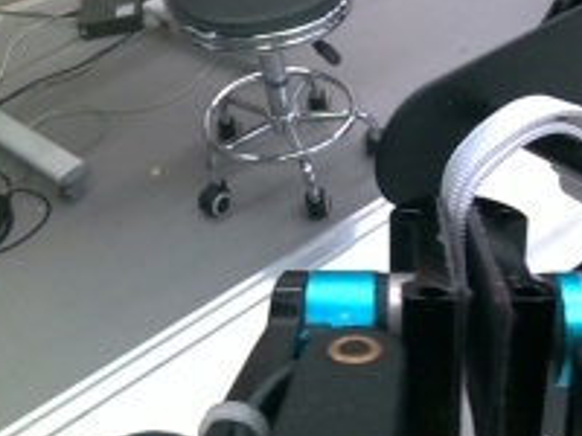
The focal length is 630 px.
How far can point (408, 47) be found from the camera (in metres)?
1.690

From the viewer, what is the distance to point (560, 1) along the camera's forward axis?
3.995ft

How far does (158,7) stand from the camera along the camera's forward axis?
193.4cm

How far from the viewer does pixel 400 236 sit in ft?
0.336

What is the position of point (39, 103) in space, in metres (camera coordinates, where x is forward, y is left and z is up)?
(1.764, 0.643, 0.300)

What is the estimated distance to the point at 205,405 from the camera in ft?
0.999

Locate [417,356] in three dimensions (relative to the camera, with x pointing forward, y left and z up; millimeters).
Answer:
(81, -17, -18)

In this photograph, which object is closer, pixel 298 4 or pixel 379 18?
pixel 298 4

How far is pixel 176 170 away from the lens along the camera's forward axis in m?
1.475

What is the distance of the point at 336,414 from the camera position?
61 mm

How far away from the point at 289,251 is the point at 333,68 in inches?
24.56

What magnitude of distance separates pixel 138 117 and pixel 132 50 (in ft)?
1.147

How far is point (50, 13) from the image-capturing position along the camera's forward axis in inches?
84.46

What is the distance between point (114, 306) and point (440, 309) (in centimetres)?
119.9

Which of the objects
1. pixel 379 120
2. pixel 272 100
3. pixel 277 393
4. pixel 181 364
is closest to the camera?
pixel 277 393

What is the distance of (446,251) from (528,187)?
0.979 ft

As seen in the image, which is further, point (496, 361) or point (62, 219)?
point (62, 219)

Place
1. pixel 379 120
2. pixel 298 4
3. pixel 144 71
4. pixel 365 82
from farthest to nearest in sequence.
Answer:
1. pixel 144 71
2. pixel 365 82
3. pixel 379 120
4. pixel 298 4

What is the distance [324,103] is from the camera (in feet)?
4.734

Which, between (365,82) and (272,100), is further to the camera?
(365,82)

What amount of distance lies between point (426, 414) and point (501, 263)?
23 millimetres

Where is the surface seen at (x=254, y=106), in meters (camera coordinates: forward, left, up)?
(1.370, 0.071, 0.238)

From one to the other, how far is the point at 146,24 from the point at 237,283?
1.097 m
